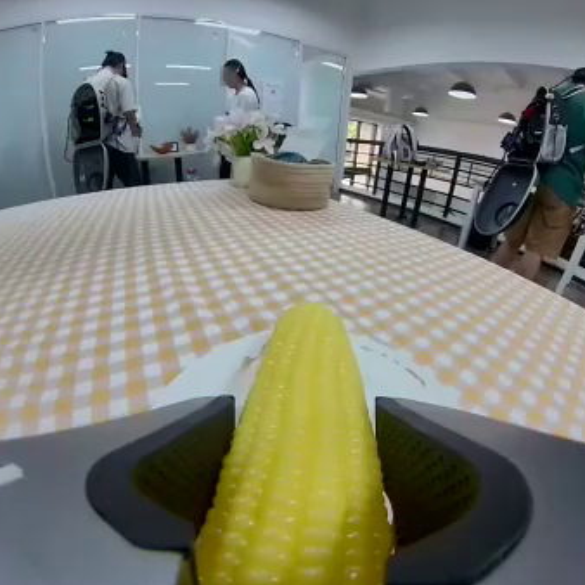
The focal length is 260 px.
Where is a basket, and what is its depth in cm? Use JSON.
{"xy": [282, 186], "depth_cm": 43.9}
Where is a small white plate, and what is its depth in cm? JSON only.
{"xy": [229, 367], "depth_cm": 13.2}
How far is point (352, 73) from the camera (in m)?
3.789
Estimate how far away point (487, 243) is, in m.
2.432
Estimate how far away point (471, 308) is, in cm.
21.7
